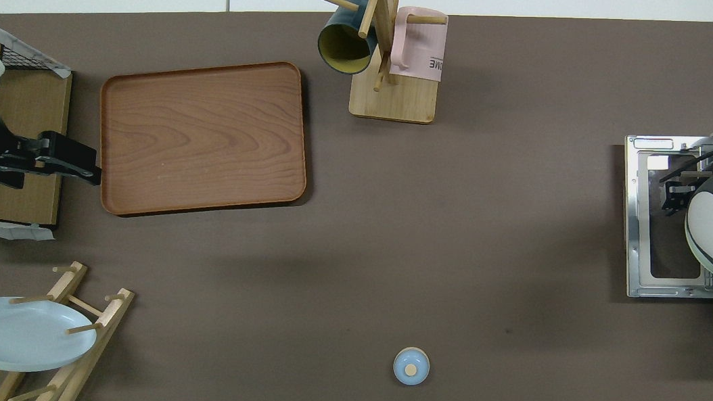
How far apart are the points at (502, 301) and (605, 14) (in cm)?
58.3
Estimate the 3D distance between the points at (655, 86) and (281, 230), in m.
0.751
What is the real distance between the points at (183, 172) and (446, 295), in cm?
53.1
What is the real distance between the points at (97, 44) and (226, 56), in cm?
24.9
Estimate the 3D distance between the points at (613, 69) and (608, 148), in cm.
15.5
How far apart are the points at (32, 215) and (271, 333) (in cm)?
48.2
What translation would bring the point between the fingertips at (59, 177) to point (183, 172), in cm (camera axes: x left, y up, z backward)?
1.2, 4.1, -30.4
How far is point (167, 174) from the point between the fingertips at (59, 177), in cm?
30.8
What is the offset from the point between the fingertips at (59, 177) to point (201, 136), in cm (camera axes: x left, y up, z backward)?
-1.9, 10.8, -30.7
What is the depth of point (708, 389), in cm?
82.6
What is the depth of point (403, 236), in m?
0.849
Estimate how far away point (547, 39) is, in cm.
88.5
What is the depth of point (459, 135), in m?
0.873
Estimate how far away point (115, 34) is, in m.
0.881
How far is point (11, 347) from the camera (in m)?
0.693
